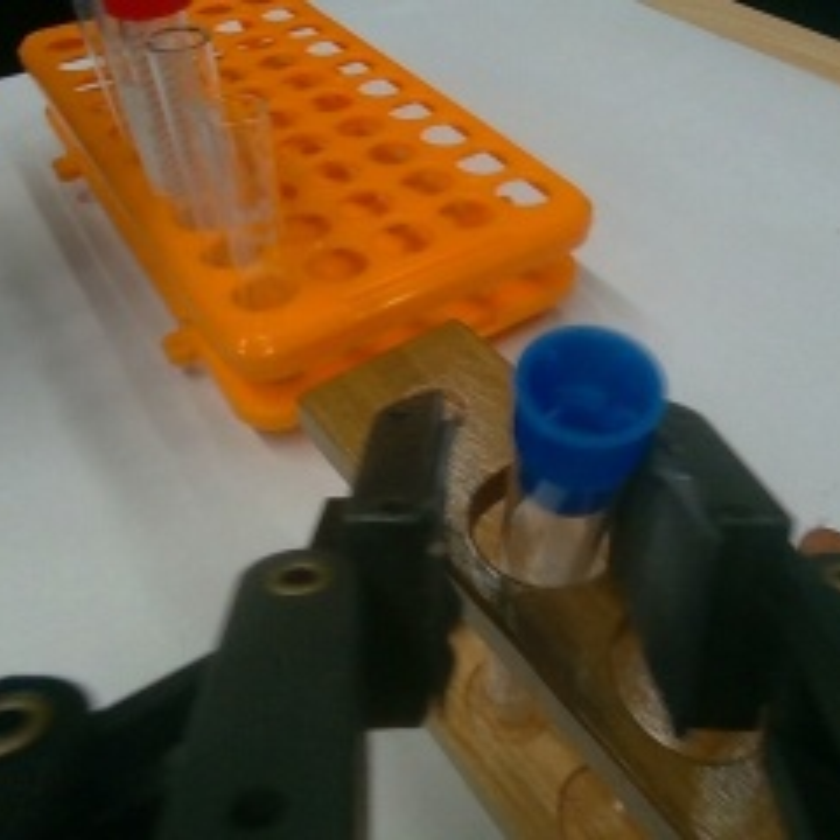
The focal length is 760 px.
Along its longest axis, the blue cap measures 0.018 m.
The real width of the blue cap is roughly 0.013 m.
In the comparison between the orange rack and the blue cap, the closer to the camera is the blue cap.
